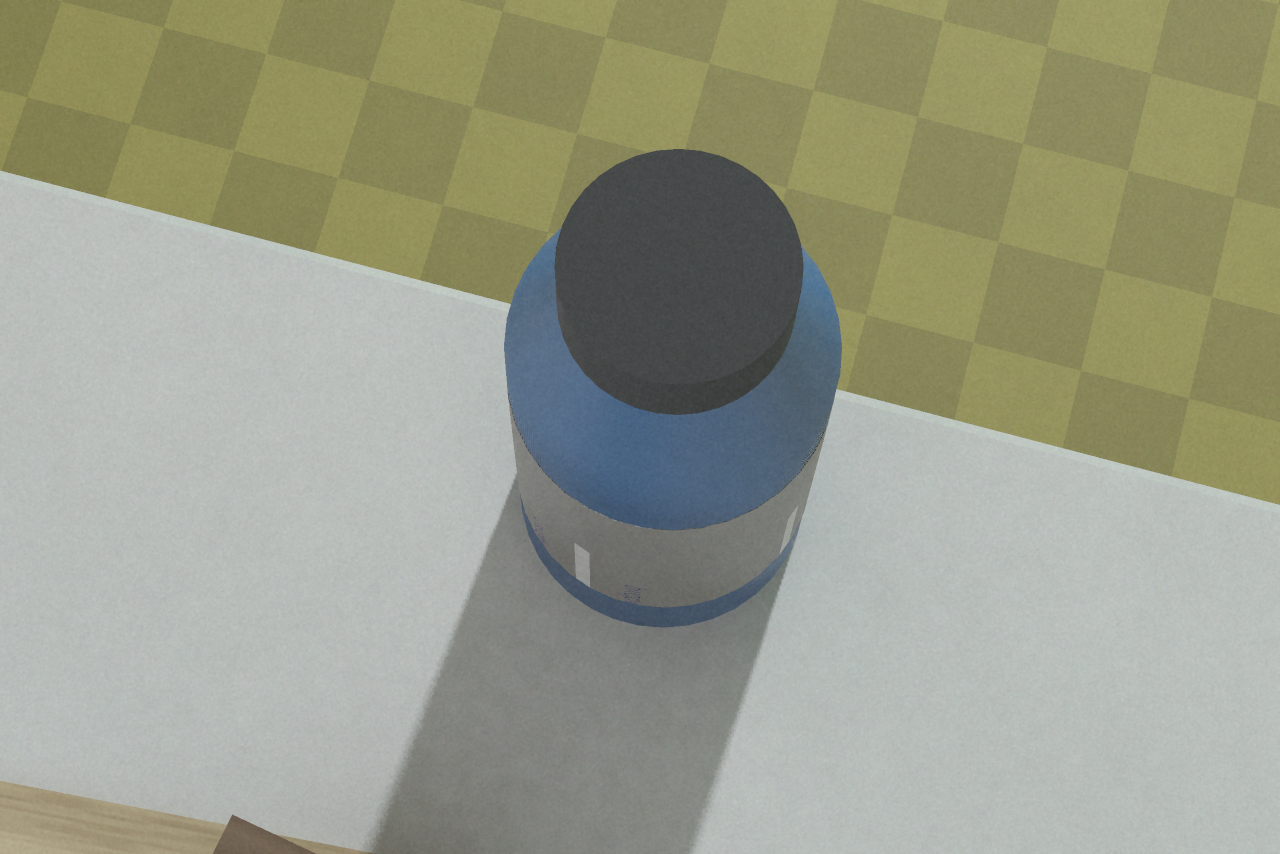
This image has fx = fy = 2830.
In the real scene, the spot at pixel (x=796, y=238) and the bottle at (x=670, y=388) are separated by 2.4 cm, point to point.
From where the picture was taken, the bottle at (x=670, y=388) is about 33.9 cm away.
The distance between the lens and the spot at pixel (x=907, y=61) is 124.1 cm.
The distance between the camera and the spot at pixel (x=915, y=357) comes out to 120.3 cm.
